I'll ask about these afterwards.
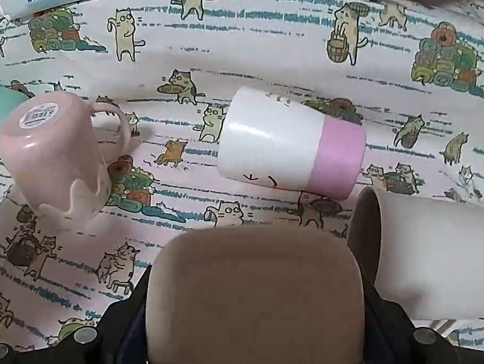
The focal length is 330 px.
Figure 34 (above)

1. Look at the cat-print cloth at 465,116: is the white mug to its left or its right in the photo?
Left
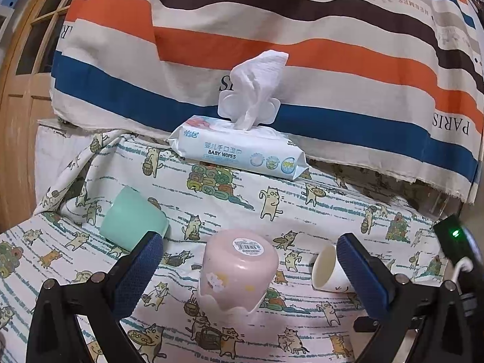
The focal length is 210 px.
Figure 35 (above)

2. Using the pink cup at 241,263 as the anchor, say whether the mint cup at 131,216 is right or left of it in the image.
Left
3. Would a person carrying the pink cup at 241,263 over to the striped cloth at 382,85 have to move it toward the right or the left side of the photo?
Right
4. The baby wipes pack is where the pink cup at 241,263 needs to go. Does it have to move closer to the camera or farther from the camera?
Farther
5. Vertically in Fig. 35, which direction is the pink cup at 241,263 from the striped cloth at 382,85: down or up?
Down
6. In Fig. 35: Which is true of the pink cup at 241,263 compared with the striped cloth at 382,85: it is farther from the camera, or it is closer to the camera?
Closer
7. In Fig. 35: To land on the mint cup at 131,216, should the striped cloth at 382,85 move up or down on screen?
Down
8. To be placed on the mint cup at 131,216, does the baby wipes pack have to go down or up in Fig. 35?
Down
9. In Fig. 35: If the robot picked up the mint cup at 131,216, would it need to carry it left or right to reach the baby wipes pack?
Right
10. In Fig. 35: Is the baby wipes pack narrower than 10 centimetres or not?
Yes
